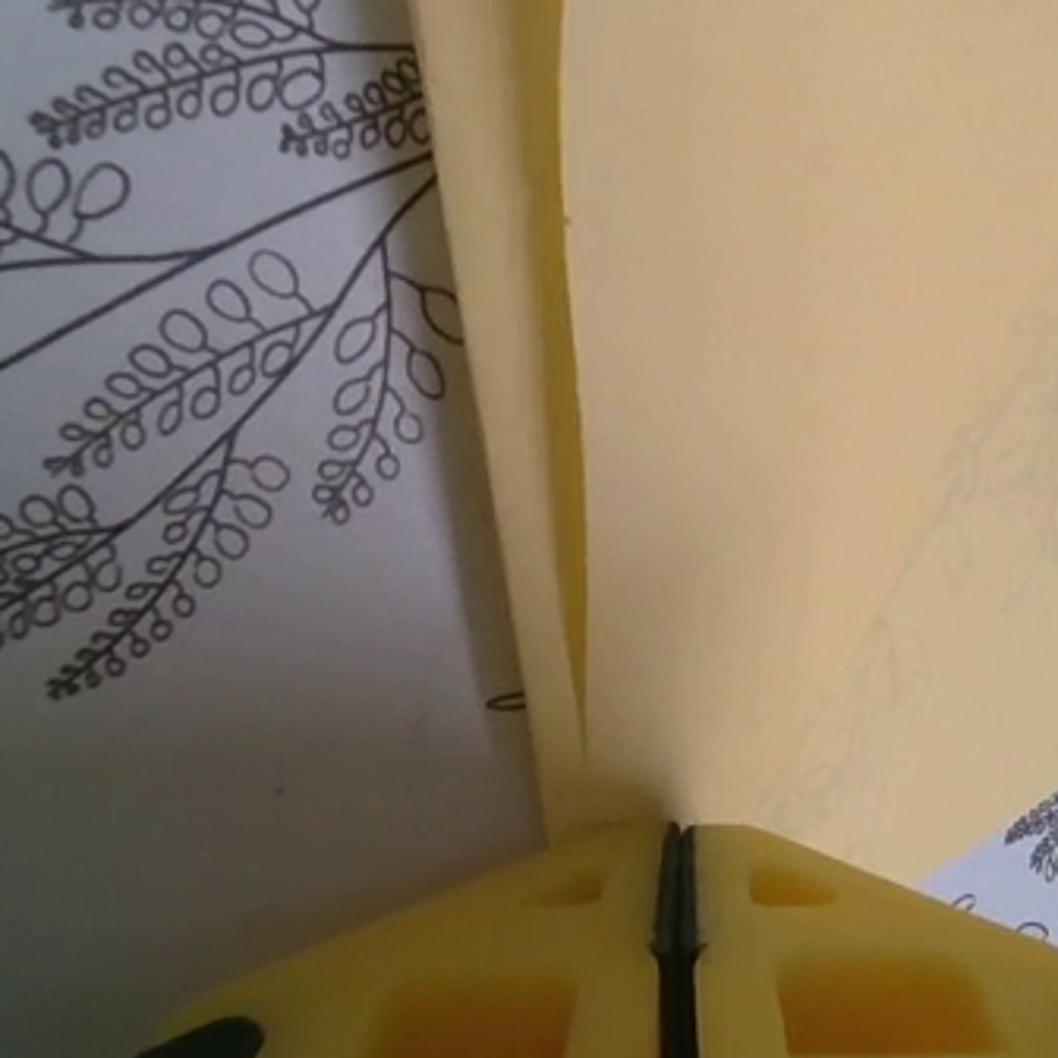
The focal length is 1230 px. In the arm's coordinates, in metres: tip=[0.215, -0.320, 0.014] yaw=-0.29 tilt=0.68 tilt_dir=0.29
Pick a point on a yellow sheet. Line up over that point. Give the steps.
Yellow sheet: pixel (851, 14)
Where the gripper would land: (661, 874)
Offset right in the picture ≈ 0.017 m
Offset up in the picture ≈ 0.066 m
Picture right, in the arm's axes = (cos(yaw), sin(yaw)) = (cos(-0.29), sin(-0.29)) = (0.958, -0.286)
Picture up, in the arm's axes = (-sin(yaw), cos(yaw)) = (0.286, 0.958)
Move = offset right × picture right + offset up × picture up = 0.017 × (0.958, -0.286) + 0.066 × (0.286, 0.958) = (0.035, 0.058) m
Goal = tip + move = (0.215, -0.320) + (0.035, 0.058) = (0.250, -0.262) m
Distance to move = √(0.035² + 0.058²) = 0.068 m
Lined up before moving (within 0.02 m)? 0.068 ≥ 0.02, so no
